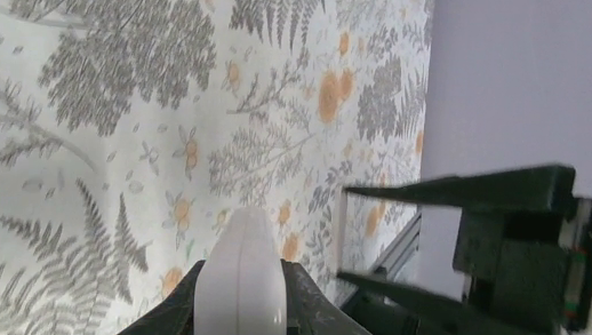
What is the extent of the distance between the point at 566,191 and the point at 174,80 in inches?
7.85

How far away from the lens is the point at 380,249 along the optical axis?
0.670 m

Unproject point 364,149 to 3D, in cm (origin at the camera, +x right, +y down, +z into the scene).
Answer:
(7.4, -1.9, 55.8)

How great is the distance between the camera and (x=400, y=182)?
71.7 cm

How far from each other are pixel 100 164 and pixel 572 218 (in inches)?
8.65

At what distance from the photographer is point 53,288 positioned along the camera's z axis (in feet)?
0.688

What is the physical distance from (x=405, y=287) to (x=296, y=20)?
0.719 ft

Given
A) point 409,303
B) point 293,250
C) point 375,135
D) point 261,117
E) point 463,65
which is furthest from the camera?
point 463,65

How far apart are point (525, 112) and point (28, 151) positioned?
28.28 inches

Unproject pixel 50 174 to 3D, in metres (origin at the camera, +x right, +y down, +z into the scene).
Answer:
(-0.105, 0.003, 0.203)

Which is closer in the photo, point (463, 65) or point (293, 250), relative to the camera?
point (293, 250)

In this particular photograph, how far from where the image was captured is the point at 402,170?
2.357ft

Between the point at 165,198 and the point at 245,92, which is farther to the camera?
the point at 245,92

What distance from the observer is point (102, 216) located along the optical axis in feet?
0.759

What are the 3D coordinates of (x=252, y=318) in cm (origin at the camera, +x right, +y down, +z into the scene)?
(-0.8, 2.6, 8.1)

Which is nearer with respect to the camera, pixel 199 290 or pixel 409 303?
pixel 199 290

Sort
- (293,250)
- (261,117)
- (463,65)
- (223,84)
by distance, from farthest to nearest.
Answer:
(463,65), (293,250), (261,117), (223,84)

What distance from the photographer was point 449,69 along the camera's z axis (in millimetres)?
787

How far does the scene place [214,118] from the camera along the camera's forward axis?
0.999ft

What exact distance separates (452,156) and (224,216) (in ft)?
1.884

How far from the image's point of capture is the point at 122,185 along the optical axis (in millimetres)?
242

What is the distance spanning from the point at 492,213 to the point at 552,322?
0.075 meters

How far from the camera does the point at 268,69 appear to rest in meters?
0.354
